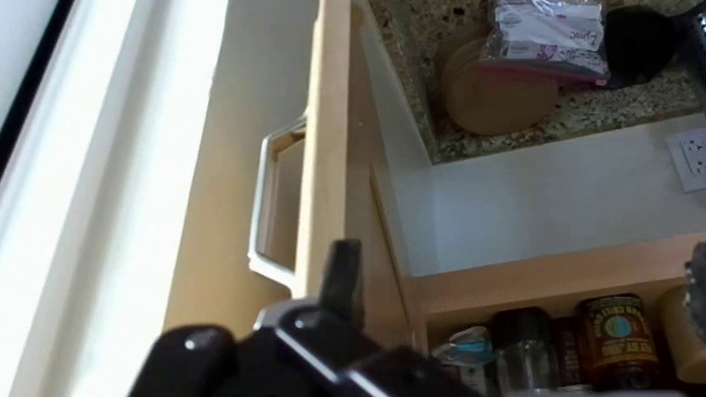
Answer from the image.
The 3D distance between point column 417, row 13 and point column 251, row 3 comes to 506 mm.
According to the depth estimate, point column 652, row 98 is 958 mm from the camera.
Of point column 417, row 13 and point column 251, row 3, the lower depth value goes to point column 251, row 3.
